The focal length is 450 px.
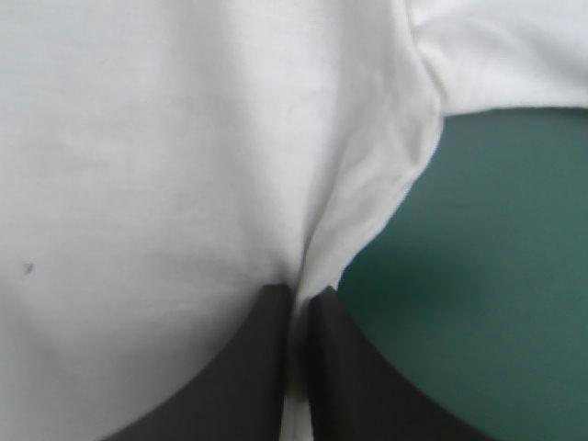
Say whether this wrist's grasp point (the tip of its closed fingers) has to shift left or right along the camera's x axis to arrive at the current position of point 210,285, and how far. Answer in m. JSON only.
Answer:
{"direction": "left", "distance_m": 0.023}

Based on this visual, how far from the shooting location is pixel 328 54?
11.8 centimetres

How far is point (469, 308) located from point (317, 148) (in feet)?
0.198

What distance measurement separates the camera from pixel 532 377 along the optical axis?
128 millimetres

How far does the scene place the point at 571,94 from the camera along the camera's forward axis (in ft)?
0.382

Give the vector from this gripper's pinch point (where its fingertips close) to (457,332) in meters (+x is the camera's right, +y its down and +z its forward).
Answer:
(0.044, 0.004, 0.003)

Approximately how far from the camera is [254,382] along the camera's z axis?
0.075 m

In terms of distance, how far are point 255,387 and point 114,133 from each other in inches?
2.93

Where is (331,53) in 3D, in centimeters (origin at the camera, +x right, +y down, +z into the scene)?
(1.0, -3.8, 11.8)

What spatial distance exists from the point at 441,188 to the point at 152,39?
83mm

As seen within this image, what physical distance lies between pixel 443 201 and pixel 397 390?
0.061 m

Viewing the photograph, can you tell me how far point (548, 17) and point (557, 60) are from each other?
10mm

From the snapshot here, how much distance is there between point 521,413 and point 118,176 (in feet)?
0.421

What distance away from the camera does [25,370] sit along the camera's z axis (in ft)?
0.398

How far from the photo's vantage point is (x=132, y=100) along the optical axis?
11.5cm

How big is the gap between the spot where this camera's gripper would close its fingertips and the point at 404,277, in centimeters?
3.1

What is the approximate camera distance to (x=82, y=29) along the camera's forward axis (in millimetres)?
112

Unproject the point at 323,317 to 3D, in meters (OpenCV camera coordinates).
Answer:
(0.007, 0.026, 0.099)

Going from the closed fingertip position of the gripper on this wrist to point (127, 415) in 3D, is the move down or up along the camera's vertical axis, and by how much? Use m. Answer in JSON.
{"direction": "down", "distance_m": 0.027}

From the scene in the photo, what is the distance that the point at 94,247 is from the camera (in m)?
0.118

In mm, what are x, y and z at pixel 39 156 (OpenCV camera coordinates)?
(-64, -11, 116)

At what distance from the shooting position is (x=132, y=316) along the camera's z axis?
0.121 metres
